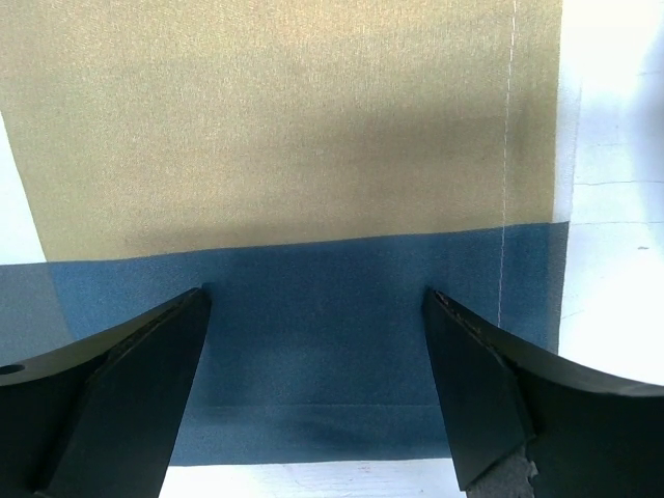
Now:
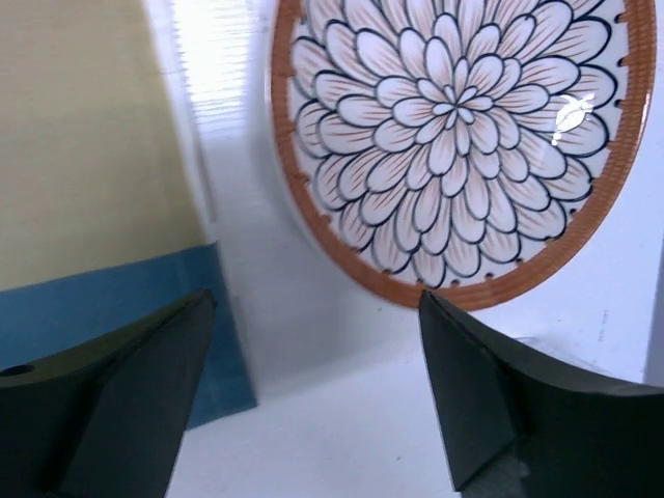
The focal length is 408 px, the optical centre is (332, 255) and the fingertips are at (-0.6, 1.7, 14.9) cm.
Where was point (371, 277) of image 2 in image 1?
out of view
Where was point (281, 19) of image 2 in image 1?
out of view
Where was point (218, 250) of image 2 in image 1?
[565, 234]
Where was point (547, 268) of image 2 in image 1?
out of view
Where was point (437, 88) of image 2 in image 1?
out of view
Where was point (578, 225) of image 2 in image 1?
out of view
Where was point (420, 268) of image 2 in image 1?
out of view
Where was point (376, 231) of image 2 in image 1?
out of view
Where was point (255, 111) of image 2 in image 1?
out of view
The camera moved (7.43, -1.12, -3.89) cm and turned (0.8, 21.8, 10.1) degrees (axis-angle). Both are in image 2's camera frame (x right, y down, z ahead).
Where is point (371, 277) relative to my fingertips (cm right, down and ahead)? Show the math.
Same point in image 1: out of view, so can't triangulate
Estimated depth ~ 19.7 cm
Right of the camera = (x - centre x) * depth / focal length = (371 - 332) * 19.7 / 408 = 1.9 cm
Down from the camera = (y - centre y) * depth / focal length = (277 - 255) * 19.7 / 408 = 1.1 cm
Offset = (right, down, depth) - fingertips = (1.9, 1.1, 19.7) - (-0.6, 1.7, 14.9) = (2.5, -0.6, 4.8) cm
Between the fingers? no
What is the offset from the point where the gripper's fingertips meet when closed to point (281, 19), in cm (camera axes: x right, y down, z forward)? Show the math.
Same point in image 1: out of view, so can't triangulate
Estimated depth ~ 16.6 cm
Right of the camera = (x - centre x) * depth / focal length = (281 - 332) * 16.6 / 408 = -2.1 cm
Down from the camera = (y - centre y) * depth / focal length = (19 - 255) * 16.6 / 408 = -9.6 cm
Offset = (right, down, depth) - fingertips = (-2.1, -9.6, 16.6) - (-0.6, 1.7, 14.9) = (-1.5, -11.3, 1.7) cm
Between the fingers? no
